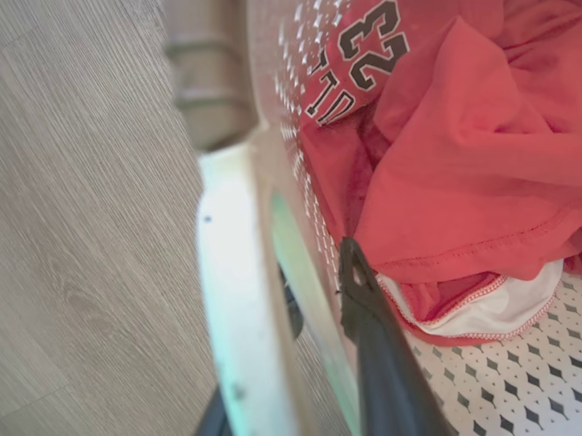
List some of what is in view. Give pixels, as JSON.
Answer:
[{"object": "white handle", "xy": [233, 273]}]

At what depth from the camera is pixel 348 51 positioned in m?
0.128

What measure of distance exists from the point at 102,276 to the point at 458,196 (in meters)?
0.344

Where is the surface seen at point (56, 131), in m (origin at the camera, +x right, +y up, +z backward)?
(-0.219, 0.082, -0.308)

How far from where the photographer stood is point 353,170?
0.151 meters

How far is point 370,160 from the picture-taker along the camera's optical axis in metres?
0.152

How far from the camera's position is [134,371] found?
0.360 metres

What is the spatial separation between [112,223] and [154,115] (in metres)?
0.114

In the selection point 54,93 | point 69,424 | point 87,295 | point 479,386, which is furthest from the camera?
point 69,424

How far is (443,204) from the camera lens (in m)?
0.128

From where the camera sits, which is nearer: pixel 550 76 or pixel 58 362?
pixel 550 76

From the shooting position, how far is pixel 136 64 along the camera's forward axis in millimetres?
295

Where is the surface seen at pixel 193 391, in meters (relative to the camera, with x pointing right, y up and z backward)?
(-0.109, -0.196, -0.364)

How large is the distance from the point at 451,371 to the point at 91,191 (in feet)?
1.107

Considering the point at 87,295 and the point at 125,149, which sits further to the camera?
the point at 87,295

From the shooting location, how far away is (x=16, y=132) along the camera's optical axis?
311 mm

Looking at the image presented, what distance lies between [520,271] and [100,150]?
35.1 centimetres

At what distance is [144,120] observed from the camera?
302 mm
